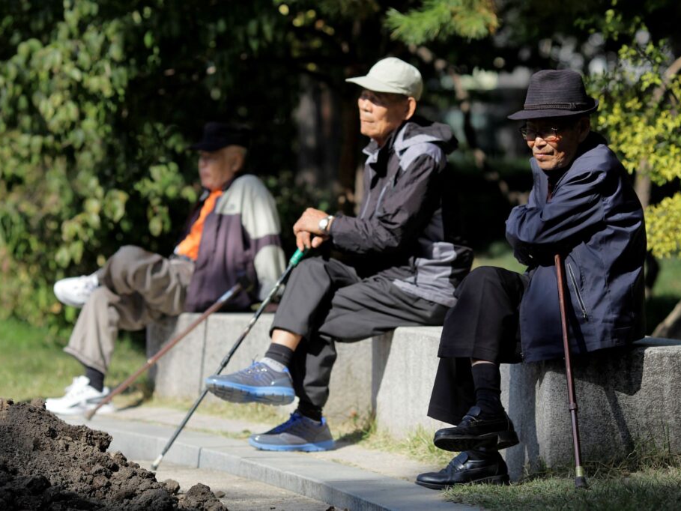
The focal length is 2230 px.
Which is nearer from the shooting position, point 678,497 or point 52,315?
point 678,497

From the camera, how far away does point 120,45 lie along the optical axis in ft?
50.1

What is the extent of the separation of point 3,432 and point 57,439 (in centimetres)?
32

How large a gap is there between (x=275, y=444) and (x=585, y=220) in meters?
3.10

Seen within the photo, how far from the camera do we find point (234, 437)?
12492 millimetres

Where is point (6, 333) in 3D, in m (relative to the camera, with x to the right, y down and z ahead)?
(-3.08, 0.72, 20.63)

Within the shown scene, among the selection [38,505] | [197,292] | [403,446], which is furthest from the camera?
[197,292]

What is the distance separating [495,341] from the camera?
9304 mm

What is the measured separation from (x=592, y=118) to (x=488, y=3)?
107 cm

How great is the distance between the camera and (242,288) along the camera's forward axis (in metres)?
14.4

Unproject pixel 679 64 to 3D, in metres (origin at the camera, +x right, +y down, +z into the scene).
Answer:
(2.13, -1.20, 14.04)

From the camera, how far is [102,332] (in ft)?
47.2

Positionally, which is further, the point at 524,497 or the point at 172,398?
the point at 172,398

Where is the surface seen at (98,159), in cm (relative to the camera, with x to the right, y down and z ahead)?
(-178, -71, 1645)

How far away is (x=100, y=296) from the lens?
14.5 metres

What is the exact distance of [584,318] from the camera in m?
9.05

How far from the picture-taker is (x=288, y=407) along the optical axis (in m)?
13.3

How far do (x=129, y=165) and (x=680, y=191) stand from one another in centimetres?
412

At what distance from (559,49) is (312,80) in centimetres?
264

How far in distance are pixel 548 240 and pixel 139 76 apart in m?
8.03

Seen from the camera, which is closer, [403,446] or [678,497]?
[678,497]

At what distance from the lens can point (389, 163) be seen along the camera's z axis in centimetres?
1172

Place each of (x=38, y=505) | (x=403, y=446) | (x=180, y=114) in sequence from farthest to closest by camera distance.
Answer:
(x=180, y=114) > (x=403, y=446) > (x=38, y=505)
